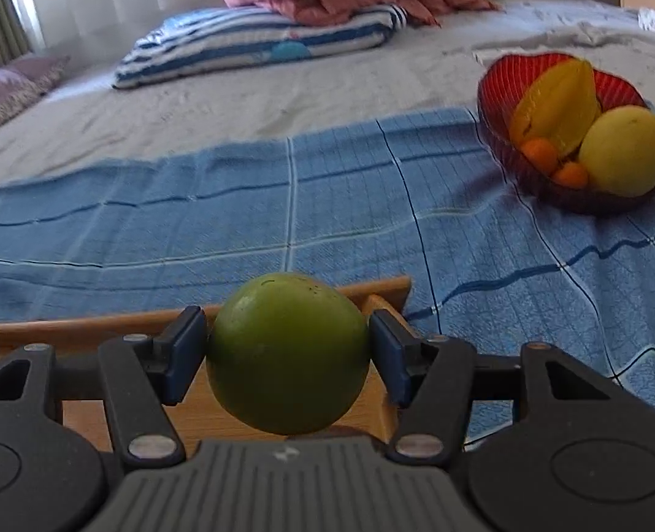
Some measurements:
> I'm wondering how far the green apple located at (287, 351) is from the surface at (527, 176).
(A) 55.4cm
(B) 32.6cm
(B)
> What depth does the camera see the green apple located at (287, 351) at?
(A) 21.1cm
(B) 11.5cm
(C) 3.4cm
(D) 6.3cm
(B)
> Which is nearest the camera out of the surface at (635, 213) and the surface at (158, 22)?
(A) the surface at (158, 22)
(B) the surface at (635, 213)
(B)
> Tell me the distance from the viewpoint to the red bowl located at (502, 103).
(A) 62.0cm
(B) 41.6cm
(B)
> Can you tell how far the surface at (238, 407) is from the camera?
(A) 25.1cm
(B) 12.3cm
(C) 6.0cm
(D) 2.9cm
(B)
